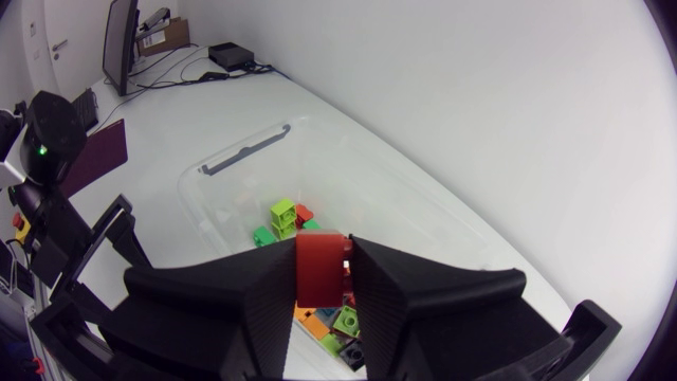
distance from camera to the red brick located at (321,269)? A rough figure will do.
Approximately 0.09 metres.

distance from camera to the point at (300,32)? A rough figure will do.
Approximately 0.64 metres.

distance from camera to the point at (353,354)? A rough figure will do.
Approximately 0.21 metres.

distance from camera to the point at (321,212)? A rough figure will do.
Approximately 0.36 metres.

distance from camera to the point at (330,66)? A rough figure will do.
Approximately 0.62 metres.

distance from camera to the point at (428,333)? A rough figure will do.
Approximately 0.04 metres.

